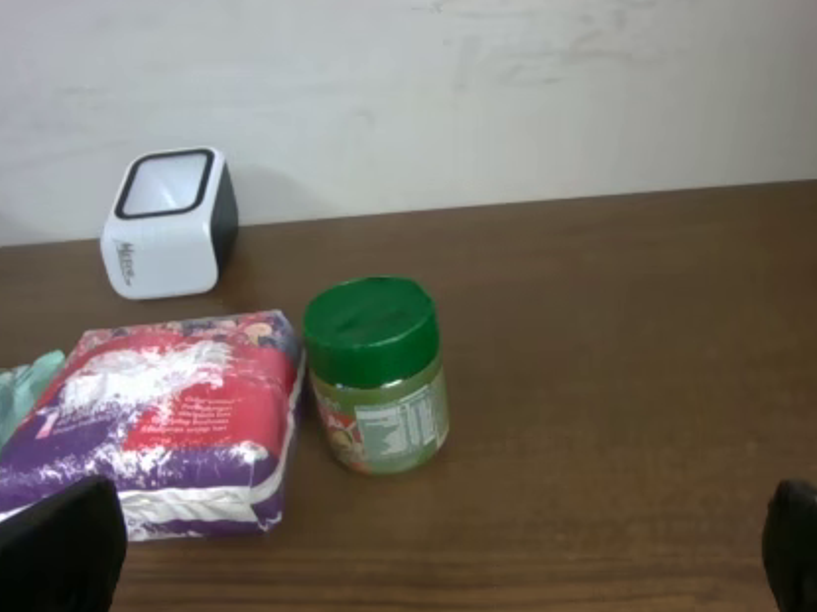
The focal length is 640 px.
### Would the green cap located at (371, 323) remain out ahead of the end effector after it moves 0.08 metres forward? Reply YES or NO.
YES.

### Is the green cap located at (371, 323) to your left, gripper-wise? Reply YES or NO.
YES.

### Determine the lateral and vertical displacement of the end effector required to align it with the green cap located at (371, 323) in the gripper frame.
0.033 metres to the left and 0.075 metres down.

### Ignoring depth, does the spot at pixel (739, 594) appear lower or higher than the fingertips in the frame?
Lower.

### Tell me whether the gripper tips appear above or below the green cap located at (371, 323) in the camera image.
Below.

